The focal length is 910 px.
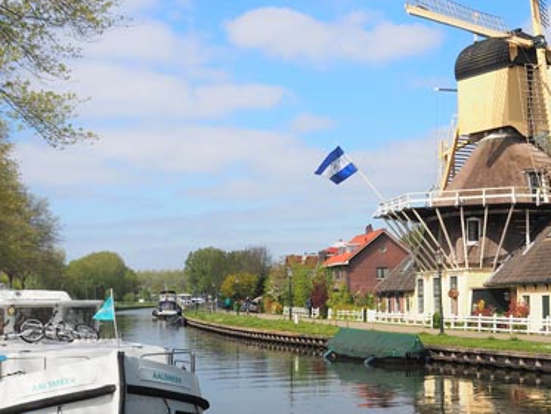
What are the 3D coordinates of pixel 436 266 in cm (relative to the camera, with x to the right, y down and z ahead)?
(951, 353, 5311)

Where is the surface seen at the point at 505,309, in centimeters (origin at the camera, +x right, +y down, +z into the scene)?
(1296, 578, 5026)

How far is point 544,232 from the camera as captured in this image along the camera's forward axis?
159 ft

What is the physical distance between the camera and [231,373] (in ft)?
134

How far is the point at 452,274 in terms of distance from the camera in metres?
52.0

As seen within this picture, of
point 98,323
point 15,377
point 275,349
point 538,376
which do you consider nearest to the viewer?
point 15,377

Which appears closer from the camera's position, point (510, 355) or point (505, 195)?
point (510, 355)

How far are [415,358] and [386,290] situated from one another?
1057 inches

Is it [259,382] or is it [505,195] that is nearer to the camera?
[259,382]

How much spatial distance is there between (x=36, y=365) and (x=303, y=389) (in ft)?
54.3

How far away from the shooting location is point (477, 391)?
30.5 m

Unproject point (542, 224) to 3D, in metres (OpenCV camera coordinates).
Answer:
(15.28, 0.97, 51.00)

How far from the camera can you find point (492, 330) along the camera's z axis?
46039 mm

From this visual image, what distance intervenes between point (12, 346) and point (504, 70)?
130 feet

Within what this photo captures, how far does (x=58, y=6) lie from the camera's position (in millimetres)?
16822

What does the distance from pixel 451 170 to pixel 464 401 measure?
3052cm

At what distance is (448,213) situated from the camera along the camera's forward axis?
5107 centimetres

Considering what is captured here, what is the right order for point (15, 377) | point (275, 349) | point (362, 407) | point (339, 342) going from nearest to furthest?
point (15, 377), point (362, 407), point (339, 342), point (275, 349)

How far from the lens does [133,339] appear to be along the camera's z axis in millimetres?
61846

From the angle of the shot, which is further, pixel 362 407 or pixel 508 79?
pixel 508 79

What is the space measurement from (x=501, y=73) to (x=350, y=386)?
26.2m

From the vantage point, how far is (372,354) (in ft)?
138

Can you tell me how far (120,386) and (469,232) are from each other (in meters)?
37.6
